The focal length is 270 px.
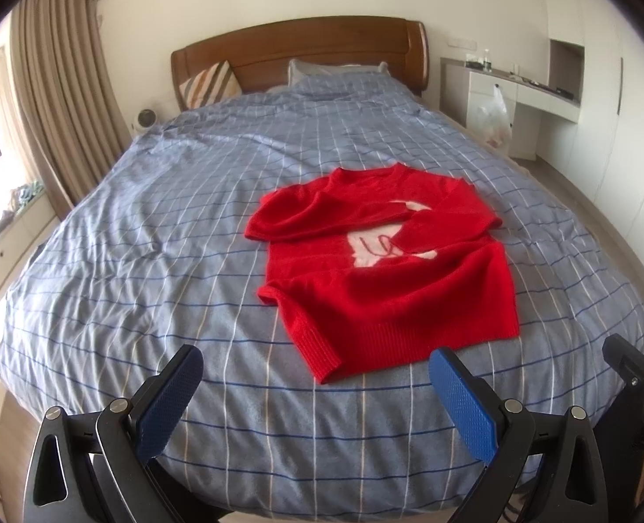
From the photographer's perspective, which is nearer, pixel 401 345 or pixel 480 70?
pixel 401 345

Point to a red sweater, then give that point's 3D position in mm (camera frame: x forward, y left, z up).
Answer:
(388, 281), at (290, -73, -22)

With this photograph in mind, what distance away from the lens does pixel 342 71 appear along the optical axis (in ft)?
4.55

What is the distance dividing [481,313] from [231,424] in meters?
0.31

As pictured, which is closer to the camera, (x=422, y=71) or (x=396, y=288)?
(x=396, y=288)

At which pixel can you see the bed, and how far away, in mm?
[142, 242], 456 mm

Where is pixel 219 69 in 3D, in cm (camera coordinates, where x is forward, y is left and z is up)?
(141.3, 68.2, 131.5)

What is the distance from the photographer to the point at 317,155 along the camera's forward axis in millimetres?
657

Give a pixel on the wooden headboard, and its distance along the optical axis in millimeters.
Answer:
[300, 53], 1414 millimeters

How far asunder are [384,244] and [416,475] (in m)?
0.30

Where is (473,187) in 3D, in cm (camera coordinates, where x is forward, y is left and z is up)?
(47.9, -31.1, 15.3)

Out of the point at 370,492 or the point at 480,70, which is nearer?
the point at 370,492

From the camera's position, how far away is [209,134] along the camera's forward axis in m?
0.97

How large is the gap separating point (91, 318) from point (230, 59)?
1864 millimetres

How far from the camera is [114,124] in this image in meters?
1.64

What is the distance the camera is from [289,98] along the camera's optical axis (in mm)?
1249

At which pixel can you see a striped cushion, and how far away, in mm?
[208, 86], 1438 mm

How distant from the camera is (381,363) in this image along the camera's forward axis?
0.25 m

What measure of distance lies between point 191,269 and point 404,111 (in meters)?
1.06

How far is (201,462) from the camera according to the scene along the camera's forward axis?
0.700ft

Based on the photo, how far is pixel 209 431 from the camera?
0.23 meters
